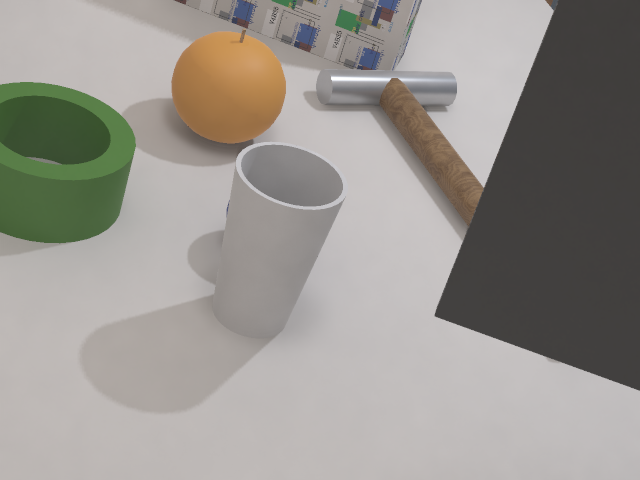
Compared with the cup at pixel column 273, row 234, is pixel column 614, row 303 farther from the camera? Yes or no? No.
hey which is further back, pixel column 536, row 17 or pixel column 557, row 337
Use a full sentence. Checking pixel column 536, row 17 against pixel column 557, row 337, the farther from the camera turns out to be pixel column 536, row 17.
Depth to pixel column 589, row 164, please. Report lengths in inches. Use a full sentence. Along the camera's viewing axis, pixel column 589, row 164 is 28.8 inches out.
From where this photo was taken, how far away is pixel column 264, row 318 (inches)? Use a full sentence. Judging by eye, pixel column 264, row 318 is 37.0 inches from the camera.
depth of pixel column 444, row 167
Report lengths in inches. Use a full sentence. The depth of pixel column 444, row 167 is 44.5 inches.
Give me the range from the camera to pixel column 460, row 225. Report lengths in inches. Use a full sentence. The camera sees pixel column 460, row 225 at a depth of 43.8 inches.
